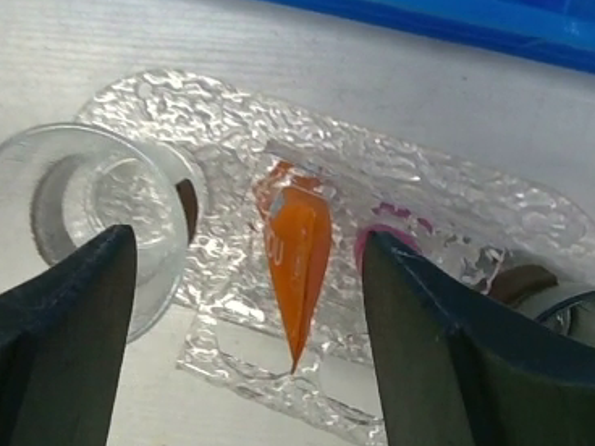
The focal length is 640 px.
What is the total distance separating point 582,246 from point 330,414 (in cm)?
15.7

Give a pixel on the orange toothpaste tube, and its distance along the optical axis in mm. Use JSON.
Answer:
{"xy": [298, 248], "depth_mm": 203}

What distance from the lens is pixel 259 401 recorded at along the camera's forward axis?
34.9cm

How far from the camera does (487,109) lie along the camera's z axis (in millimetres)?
323

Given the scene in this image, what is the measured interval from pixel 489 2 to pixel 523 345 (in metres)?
0.18

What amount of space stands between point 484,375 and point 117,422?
314mm

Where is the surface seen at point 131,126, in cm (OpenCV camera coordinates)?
(-8.6, -5.0, 32.3)

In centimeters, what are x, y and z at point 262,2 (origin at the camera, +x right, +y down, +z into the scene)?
(-1.8, -11.2, 31.3)

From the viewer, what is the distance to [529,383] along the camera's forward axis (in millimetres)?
64

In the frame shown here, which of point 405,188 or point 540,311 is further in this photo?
point 405,188

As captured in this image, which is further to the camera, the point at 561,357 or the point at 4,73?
the point at 4,73

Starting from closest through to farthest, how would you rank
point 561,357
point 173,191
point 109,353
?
point 561,357
point 109,353
point 173,191

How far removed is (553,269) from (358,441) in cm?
13.7

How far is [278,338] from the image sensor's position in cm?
34.2

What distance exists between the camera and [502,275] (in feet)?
0.93

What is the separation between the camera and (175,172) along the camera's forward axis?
28.8 centimetres

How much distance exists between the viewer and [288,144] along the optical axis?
0.33m

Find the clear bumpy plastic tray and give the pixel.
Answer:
(472, 215)

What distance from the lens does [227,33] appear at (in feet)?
1.03
